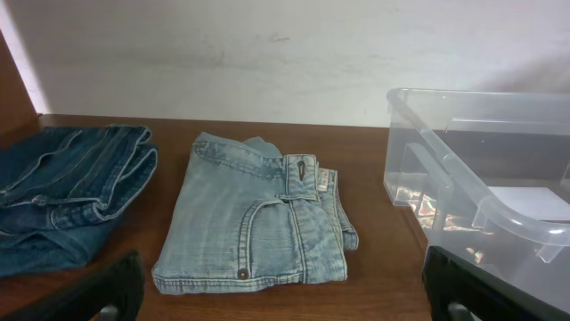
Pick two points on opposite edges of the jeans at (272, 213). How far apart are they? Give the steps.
Real size ≈ 19.4 cm
Opposite edges: (174, 213), (345, 213)
Apparent size = 345 − 174 = 171 px
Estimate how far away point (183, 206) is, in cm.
32.5
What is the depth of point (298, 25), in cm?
53.9
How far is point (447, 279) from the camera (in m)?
0.082
